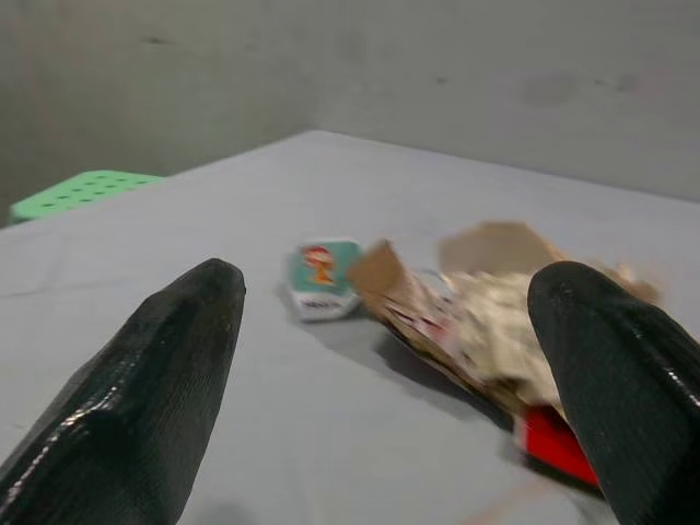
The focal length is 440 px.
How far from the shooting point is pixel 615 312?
73mm

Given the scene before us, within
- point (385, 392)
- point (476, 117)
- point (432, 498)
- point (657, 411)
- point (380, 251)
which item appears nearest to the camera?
point (657, 411)

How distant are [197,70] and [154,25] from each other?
11.5 centimetres

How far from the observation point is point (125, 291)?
0.280 meters

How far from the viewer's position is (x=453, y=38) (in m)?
0.835

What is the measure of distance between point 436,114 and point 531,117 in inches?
7.33

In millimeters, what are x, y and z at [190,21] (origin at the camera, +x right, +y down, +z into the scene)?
(-304, -454, 840)

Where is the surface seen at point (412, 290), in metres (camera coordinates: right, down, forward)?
(0.039, 0.019, 0.279)

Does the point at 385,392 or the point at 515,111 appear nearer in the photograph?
the point at 385,392

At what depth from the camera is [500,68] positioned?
0.849 m

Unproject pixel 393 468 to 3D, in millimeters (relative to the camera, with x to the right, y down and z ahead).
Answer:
(18, 89, 190)

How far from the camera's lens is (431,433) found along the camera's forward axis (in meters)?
0.210

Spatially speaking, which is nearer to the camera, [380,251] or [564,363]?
[564,363]

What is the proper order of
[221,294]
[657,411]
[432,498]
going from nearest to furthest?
1. [657,411]
2. [221,294]
3. [432,498]

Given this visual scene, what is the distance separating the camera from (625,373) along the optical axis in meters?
0.069

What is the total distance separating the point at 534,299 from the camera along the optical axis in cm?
9.9

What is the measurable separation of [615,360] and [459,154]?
848 mm

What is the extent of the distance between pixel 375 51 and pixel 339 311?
0.697 m

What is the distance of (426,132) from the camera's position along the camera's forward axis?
863 mm

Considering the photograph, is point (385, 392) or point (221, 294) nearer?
point (221, 294)

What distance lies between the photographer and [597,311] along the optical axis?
75mm

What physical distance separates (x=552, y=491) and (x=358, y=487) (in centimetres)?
8.4

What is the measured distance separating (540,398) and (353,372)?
0.094m
